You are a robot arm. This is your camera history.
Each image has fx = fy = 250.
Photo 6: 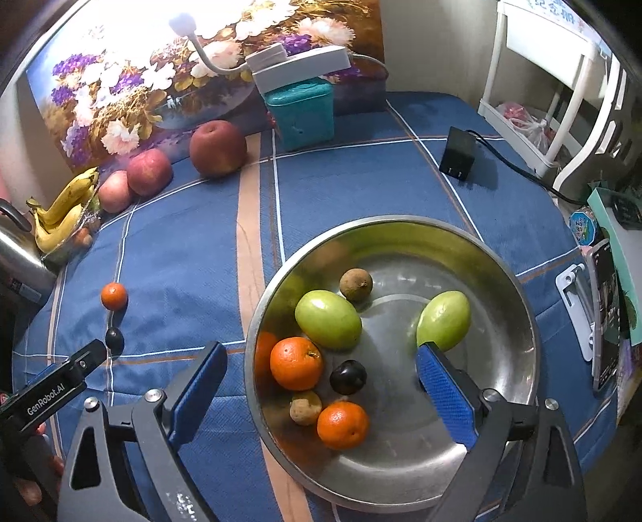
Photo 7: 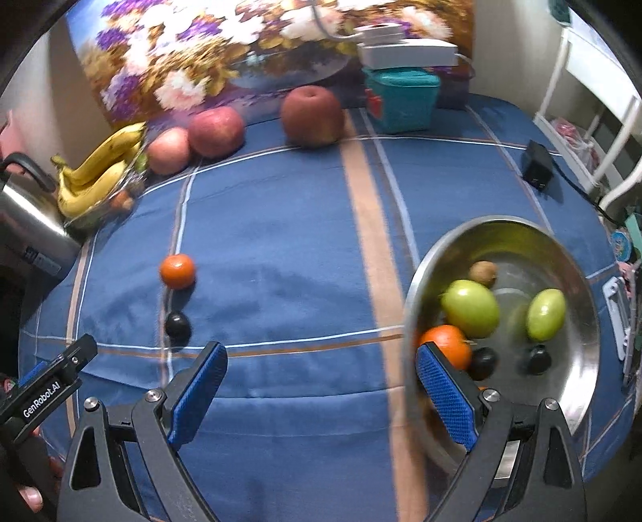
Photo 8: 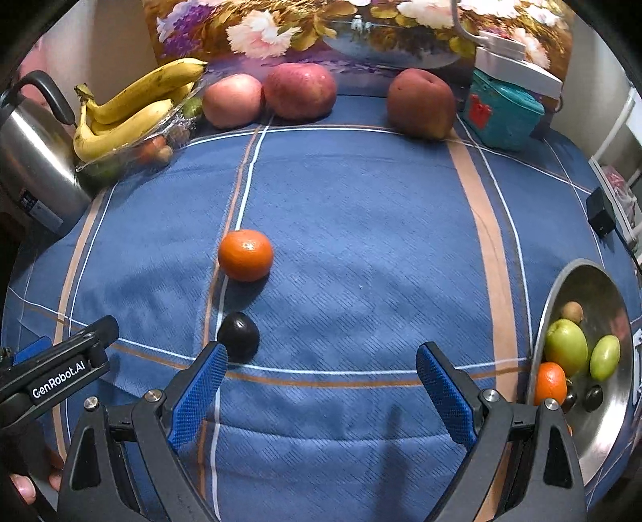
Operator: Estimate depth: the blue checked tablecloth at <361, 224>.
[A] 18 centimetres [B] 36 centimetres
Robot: A
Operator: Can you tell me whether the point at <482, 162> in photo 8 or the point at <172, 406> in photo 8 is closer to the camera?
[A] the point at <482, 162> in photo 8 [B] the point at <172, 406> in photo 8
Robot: B
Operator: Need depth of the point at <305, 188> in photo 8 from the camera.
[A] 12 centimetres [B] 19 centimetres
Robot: B
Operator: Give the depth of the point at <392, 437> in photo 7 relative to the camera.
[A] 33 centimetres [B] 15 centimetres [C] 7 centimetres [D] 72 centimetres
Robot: B
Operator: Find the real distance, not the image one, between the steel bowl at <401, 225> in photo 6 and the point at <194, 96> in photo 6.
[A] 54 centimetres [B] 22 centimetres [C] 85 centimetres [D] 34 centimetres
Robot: D
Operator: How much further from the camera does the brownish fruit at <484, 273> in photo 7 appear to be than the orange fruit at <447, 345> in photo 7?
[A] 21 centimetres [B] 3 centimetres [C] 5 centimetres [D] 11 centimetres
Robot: B
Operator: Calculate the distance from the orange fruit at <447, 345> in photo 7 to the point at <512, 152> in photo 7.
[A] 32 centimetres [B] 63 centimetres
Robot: A
